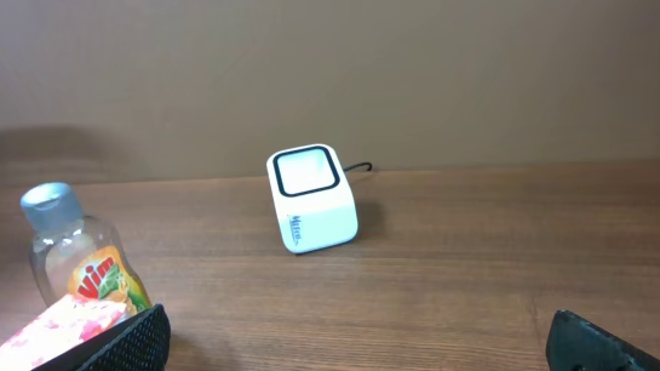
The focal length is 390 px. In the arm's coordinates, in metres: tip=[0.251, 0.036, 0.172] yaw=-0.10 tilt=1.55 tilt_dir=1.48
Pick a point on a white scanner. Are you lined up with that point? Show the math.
White scanner: at (309, 183)
Going straight down, the gripper lands: below the picture
Offset right in the picture ≈ -0.074 m
Offset up in the picture ≈ 0.346 m
Picture right, in the arm's axes = (cos(yaw), sin(yaw)) = (cos(-0.10), sin(-0.10)) = (0.995, -0.100)
Picture up, in the arm's axes = (-sin(yaw), cos(yaw)) = (0.100, 0.995)
Move = offset right · picture right + offset up · picture up = -0.074 · (0.995, -0.100) + 0.346 · (0.100, 0.995) = (-0.039, 0.352) m
New position = tip + move = (0.251, 0.036) + (-0.039, 0.352) = (0.212, 0.388) m
Length of the move = √((-0.039)² + 0.352²) = 0.354 m
Lined up (within 0.02 m)? 0.354 ≥ 0.02, so no
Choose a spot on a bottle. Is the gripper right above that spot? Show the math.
Bottle: at (80, 266)
Going straight down, the gripper lands: below the picture
Offset right in the picture ≈ -0.215 m
Offset up in the picture ≈ 0.158 m
Picture right, in the arm's axes = (cos(yaw), sin(yaw)) = (cos(-0.10), sin(-0.10)) = (0.995, -0.100)
Picture up, in the arm's axes = (-sin(yaw), cos(yaw)) = (0.100, 0.995)
Move = offset right · picture right + offset up · picture up = -0.215 · (0.995, -0.100) + 0.158 · (0.100, 0.995) = (-0.198, 0.179) m
New position = tip + move = (0.251, 0.036) + (-0.198, 0.179) = (0.053, 0.215) m
Length of the move = √((-0.198)² + 0.179²) = 0.267 m
Lined up (within 0.02 m)? 0.267 ≥ 0.02, so no
